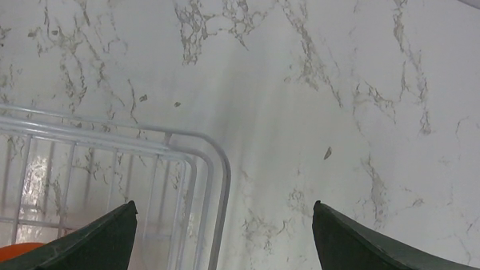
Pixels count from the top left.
| TCP to the dish rack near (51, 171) along tool axis | 7.6 centimeters |
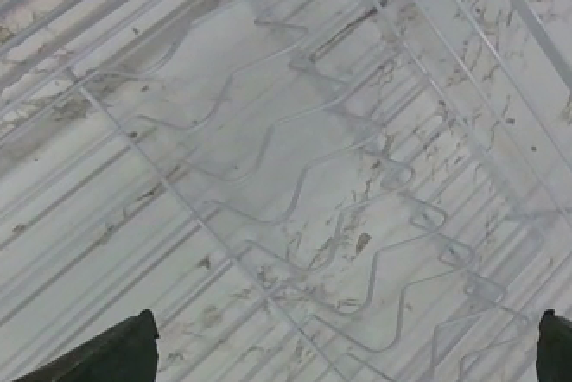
| TCP to the dish rack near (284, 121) along tool axis | 24.3 centimeters |
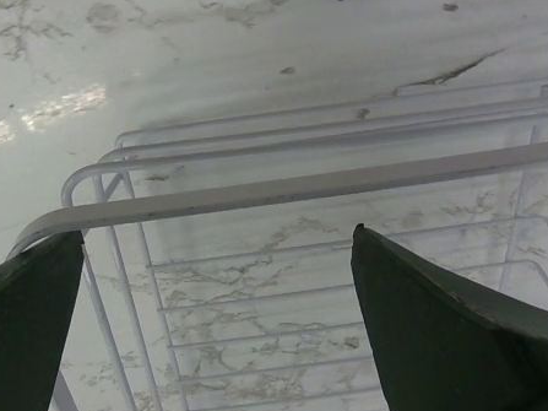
| TCP to the dish rack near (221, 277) along tool axis | 5.4 centimeters |
